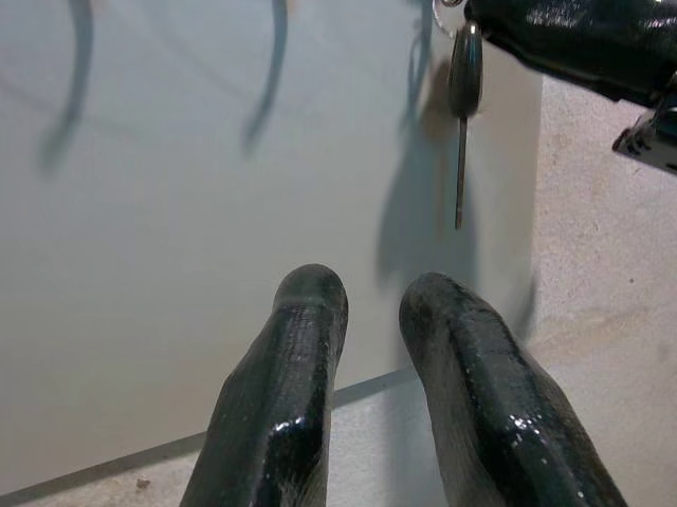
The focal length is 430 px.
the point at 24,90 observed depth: 12.7 centimeters
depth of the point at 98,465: 16.3 centimeters
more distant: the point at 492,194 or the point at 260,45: The point at 492,194
